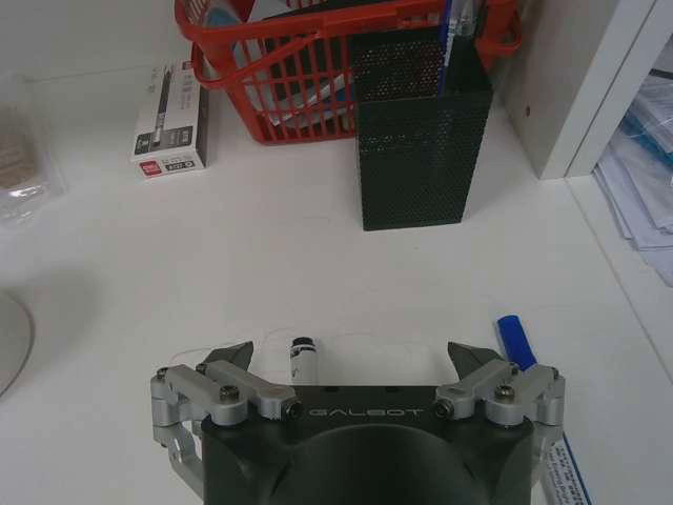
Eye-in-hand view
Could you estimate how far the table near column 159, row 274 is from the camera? Close to 11.0 inches.
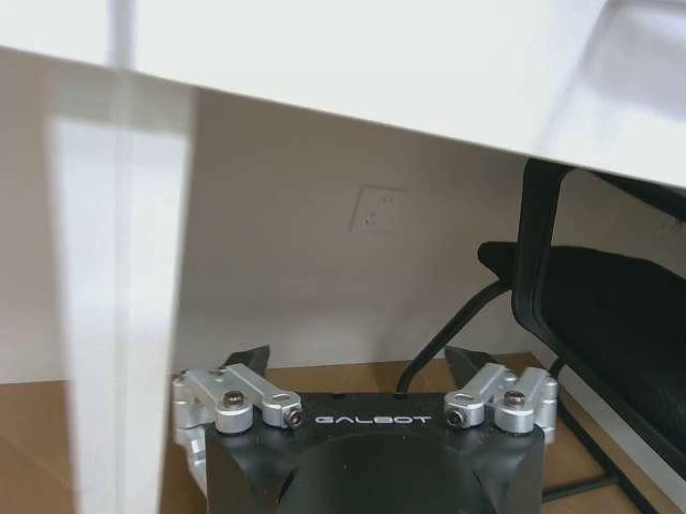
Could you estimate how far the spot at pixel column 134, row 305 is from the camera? Close to 6.1 inches.
